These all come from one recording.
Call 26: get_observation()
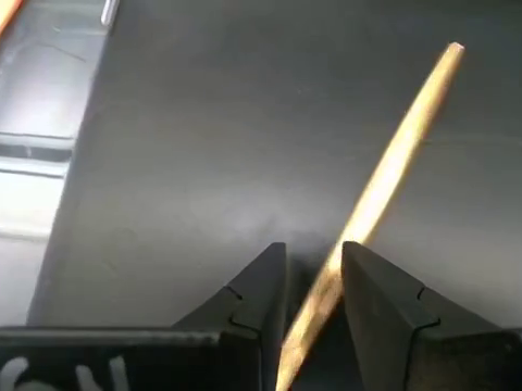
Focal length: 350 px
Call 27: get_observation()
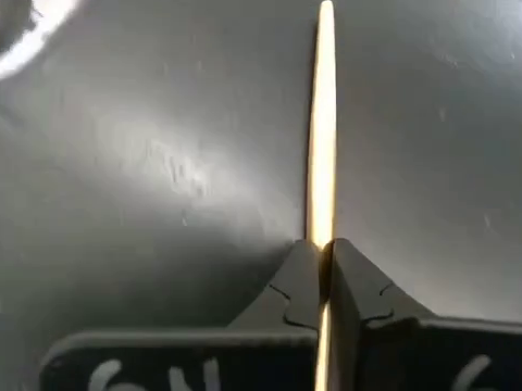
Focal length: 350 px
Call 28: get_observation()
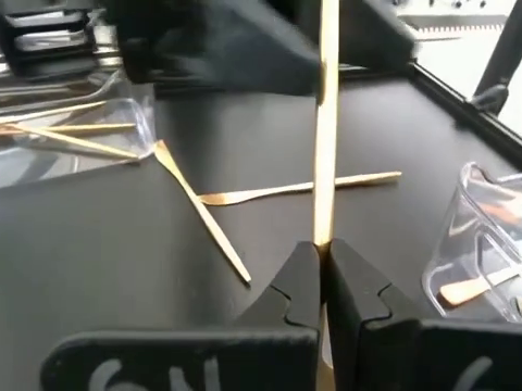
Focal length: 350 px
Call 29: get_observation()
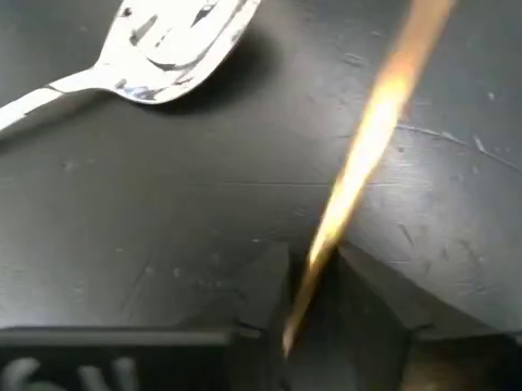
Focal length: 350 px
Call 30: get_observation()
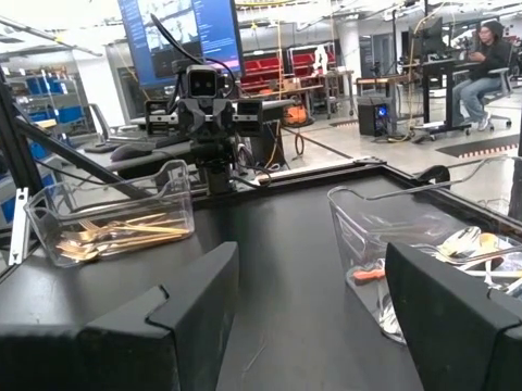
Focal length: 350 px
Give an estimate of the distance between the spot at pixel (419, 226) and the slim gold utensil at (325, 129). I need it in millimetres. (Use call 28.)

272

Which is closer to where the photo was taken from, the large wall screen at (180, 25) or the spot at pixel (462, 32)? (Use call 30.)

large wall screen at (180, 25)

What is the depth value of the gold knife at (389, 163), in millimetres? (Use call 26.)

136

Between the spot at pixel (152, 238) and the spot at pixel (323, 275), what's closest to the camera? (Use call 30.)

spot at pixel (323, 275)

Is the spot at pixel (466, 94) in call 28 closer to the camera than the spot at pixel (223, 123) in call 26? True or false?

False

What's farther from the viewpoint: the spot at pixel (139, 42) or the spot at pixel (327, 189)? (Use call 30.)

spot at pixel (139, 42)

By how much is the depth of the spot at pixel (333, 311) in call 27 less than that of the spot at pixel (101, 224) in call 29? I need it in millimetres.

32

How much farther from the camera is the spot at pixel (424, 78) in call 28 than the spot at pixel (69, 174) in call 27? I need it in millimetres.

465

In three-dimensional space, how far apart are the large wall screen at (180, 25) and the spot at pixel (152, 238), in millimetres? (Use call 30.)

997

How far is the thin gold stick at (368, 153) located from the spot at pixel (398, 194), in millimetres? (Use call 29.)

16

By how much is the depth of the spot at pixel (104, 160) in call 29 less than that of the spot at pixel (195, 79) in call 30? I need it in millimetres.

458

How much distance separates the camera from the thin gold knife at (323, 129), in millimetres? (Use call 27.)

114

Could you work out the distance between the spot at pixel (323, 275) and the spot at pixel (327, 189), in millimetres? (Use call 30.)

347

